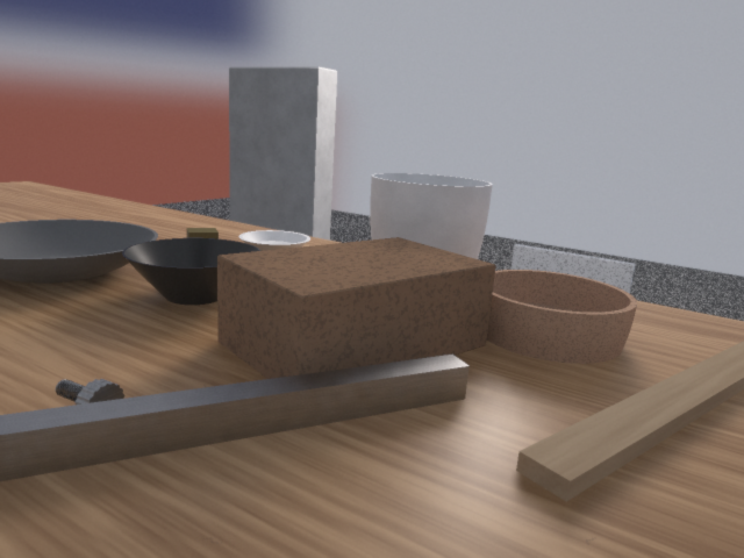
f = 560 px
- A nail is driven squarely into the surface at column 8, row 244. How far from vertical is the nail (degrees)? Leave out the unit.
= 36
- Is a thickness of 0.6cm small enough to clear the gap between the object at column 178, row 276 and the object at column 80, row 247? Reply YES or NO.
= YES
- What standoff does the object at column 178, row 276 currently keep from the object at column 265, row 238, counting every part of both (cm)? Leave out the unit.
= 10.1
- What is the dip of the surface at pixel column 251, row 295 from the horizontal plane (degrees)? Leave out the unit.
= 90
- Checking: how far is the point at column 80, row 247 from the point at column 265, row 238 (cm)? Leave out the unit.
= 18.6
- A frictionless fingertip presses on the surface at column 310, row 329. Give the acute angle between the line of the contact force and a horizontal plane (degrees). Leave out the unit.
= 0
